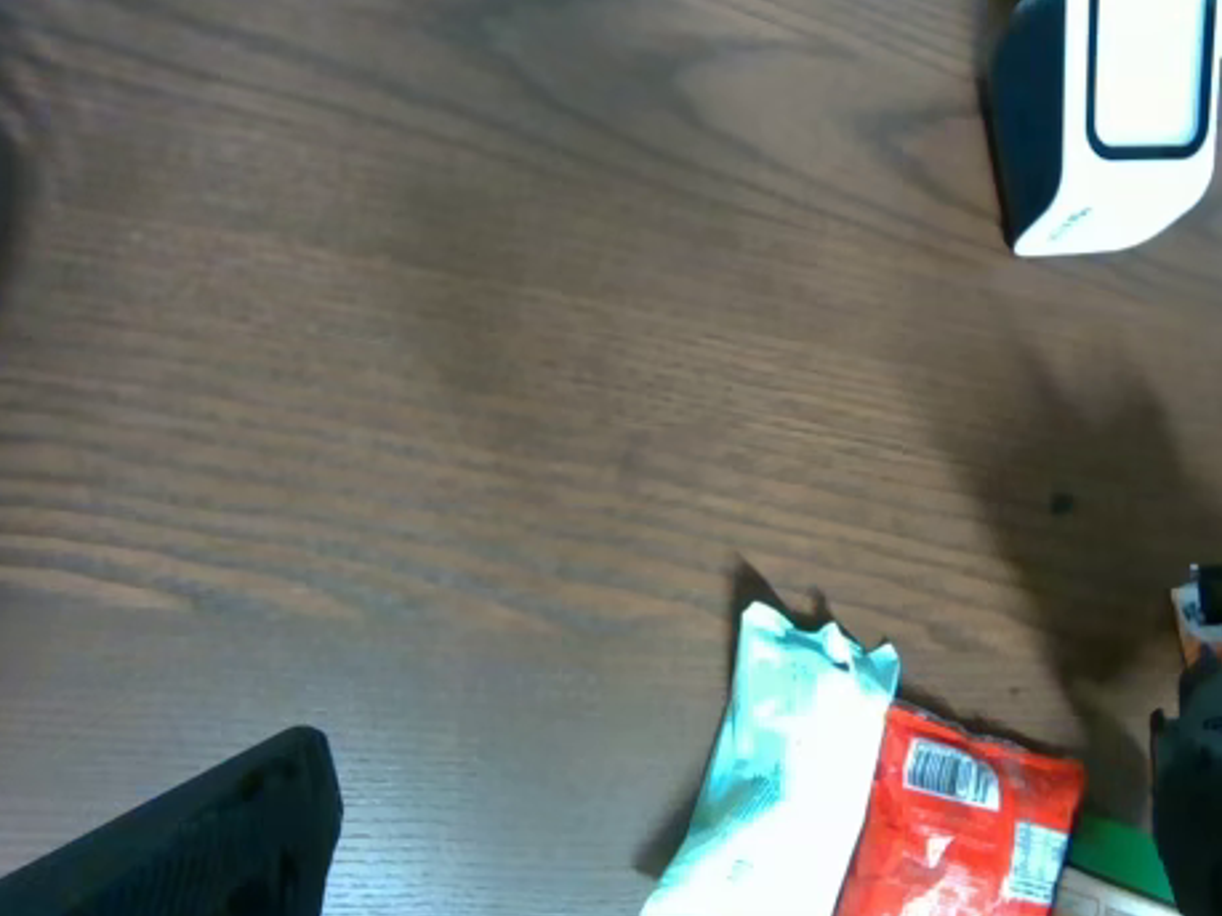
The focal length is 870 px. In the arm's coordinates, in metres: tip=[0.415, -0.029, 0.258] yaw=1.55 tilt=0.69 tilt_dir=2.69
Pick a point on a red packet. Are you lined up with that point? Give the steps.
Red packet: pixel (973, 802)
Going straight down, the gripper lands at: (515, 656)
Offset right in the picture ~ 0.187 m
Offset up in the picture ~ -0.060 m
Picture right, in the arm's axes = (cos(yaw), sin(yaw)) = (cos(1.55), sin(1.55)) = (0.021, 1.000)
Picture up, in the arm's axes = (-sin(yaw), cos(yaw)) = (-1.000, 0.021)
Move = offset right * picture right + offset up * picture up = 0.187 * (0.021, 1.000) + (-0.060) * (-1.000, 0.021) = (0.064, 0.186) m
New position = tip + move = (0.415, -0.029) + (0.064, 0.186) = (0.479, 0.157) m
Distance to move = sqrt(0.064**2 + 0.186**2) = 0.197 m
Lined up (within 0.02 m)? 0.197 >= 0.02, so no
